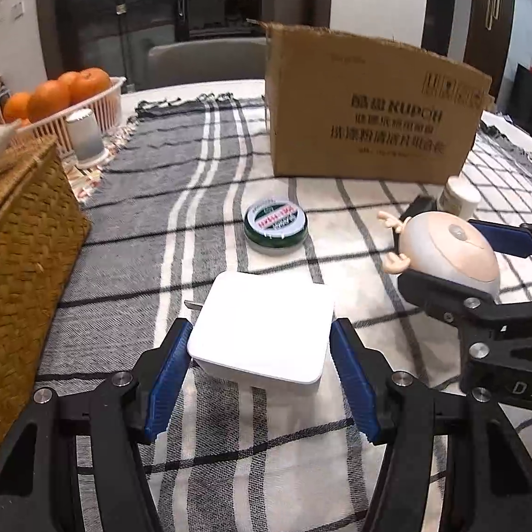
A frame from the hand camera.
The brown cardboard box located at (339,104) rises 144 millimetres from the table.
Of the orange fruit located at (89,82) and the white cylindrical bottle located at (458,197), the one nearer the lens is the white cylindrical bottle.
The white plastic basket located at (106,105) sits 363 millimetres from the camera.
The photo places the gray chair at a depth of 609 millimetres.
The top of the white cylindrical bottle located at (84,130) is 69 millimetres above the table.
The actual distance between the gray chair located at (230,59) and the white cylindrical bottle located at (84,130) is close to 485 millimetres.
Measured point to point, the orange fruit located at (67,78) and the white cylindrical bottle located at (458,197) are 559 millimetres apart.
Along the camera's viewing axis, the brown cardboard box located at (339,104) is 226 millimetres out.
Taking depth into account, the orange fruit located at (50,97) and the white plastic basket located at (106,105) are 101 millimetres apart.
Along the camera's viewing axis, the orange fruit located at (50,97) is 276 millimetres out.
